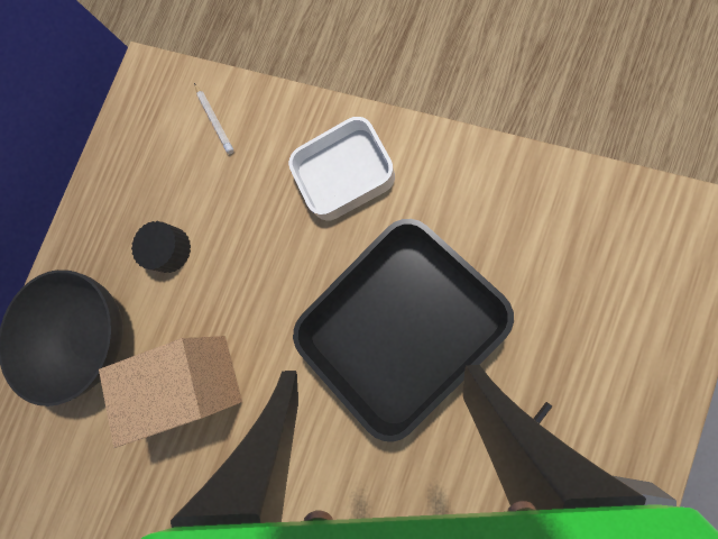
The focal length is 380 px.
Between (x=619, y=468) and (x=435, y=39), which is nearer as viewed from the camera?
(x=619, y=468)

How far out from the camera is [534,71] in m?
1.279

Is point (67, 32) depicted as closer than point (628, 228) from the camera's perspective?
No

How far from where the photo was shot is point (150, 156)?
0.473 metres

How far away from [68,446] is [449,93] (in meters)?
1.367

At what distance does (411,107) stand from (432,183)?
3.494ft

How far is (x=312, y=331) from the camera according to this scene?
15.70 inches

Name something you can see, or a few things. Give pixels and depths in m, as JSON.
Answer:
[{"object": "bowl", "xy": [58, 337], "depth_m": 0.452}, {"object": "tray", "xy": [402, 328], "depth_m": 0.382}, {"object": "cap", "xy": [160, 247], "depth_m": 0.419}, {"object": "pencil", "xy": [214, 120], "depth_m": 0.452}, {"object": "box", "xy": [168, 387], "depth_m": 0.341}]

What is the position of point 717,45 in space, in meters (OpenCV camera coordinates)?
(1.114, -0.695, 1.182)

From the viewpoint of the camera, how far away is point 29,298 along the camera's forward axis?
1.413 ft

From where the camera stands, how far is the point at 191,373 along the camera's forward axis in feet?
1.120

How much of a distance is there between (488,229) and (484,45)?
1.237 metres

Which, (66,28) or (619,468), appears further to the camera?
(66,28)

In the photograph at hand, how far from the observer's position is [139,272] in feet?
1.483

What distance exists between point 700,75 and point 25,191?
1.714 m

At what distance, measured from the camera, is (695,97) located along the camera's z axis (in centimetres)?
117.3

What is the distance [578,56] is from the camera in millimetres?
1258

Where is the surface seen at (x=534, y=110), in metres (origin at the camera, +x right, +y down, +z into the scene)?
(0.581, -0.526, 1.260)
